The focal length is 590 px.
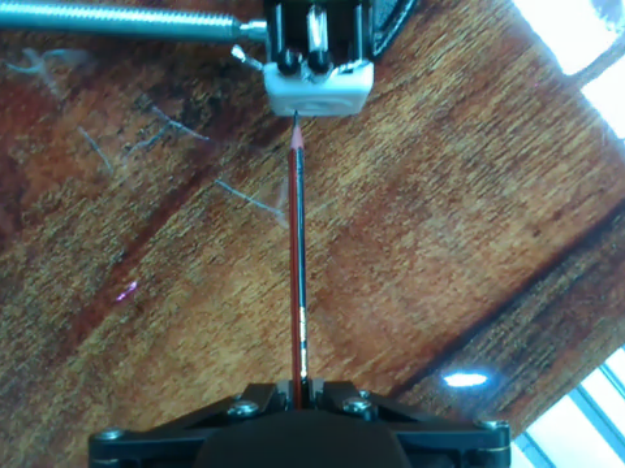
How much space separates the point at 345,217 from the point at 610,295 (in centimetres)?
15.0

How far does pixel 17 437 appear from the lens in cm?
32.0

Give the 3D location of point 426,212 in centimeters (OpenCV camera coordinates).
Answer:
(6.2, -1.2, 32.2)

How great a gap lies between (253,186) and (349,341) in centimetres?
10.0

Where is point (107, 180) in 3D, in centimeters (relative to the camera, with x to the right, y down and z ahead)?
(-11.1, -2.9, 31.8)

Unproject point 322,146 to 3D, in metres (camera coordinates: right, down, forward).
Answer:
(0.005, -0.048, 0.321)

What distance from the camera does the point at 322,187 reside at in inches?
12.65

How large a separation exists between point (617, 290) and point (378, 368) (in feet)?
0.451

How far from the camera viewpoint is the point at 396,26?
0.297 meters

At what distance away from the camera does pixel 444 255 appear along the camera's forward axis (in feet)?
1.057

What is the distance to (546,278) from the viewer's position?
0.324 metres

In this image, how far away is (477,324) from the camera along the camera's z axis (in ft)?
1.061

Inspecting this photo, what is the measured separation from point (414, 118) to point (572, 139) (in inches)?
3.39

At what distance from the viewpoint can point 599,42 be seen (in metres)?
0.321

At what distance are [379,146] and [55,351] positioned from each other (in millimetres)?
208

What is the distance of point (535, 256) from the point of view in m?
0.323

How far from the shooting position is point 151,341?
0.320 metres

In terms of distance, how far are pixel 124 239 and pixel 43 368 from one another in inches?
3.23
